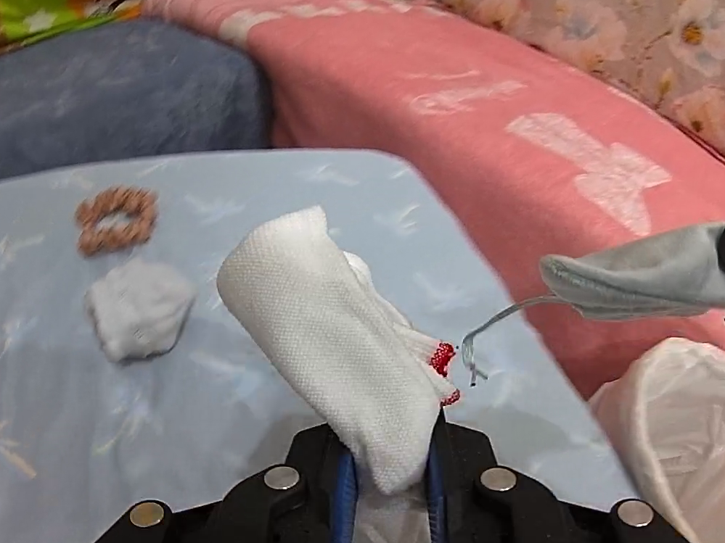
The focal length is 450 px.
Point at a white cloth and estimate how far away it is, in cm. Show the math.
Location: (350, 354)
Opposite edges: (253, 230), (430, 435)
Apparent size = sqrt((430 - 253)^2 + (435 - 230)^2) = 271 px
Actual size ≈ 5.6 cm
Distance from the camera = focal length * actual size / apparent size = 450 * 5.6 / 271 = 9.3 cm
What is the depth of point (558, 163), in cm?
47.4
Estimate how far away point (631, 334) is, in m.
0.432
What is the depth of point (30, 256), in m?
0.263
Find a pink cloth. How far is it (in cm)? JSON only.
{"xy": [543, 160], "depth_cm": 46.8}
